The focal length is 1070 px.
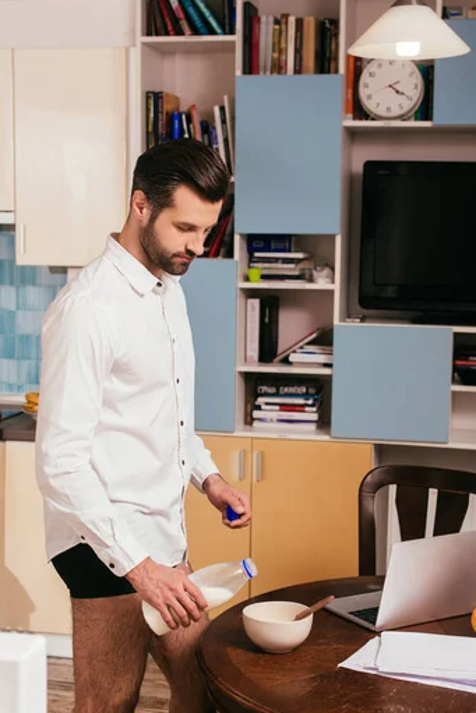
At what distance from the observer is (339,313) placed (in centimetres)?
369

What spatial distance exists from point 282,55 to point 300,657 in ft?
7.81

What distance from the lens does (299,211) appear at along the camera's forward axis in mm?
3630

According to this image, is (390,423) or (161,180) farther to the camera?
(390,423)

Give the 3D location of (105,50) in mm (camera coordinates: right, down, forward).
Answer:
(-461, -1062, 3735)

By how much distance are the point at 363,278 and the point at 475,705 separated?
2.28m

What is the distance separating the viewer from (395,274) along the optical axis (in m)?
3.77

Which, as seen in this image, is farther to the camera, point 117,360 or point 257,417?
point 257,417

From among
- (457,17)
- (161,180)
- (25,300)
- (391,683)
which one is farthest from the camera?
(25,300)

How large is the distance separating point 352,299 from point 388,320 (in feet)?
0.53

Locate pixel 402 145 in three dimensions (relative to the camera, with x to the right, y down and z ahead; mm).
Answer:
(597, -764, 3901)

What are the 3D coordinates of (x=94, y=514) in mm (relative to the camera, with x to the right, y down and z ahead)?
(-260, 285, 1923)

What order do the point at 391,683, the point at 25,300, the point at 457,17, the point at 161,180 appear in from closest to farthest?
the point at 391,683, the point at 161,180, the point at 457,17, the point at 25,300

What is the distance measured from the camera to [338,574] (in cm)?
370

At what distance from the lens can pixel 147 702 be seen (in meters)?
3.45

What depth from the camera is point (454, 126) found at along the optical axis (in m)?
3.58

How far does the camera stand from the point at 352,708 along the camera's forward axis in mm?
1662

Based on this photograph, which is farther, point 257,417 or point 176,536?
point 257,417

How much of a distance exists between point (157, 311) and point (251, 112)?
1629 millimetres

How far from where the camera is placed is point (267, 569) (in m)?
3.74

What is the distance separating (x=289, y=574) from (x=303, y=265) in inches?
43.0

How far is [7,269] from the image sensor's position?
167 inches

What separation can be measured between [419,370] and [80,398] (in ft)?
6.15
